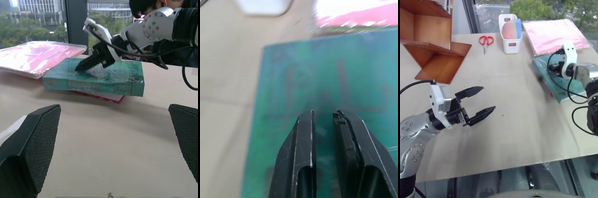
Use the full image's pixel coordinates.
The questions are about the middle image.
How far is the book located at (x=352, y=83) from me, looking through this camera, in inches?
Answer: 4.3 in
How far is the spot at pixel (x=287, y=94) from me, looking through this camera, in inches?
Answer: 4.6 in
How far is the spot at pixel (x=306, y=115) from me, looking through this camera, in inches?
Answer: 3.3 in
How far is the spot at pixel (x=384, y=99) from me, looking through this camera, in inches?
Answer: 3.9 in
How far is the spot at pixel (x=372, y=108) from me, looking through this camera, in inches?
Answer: 3.9 in
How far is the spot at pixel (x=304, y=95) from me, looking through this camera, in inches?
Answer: 4.5 in
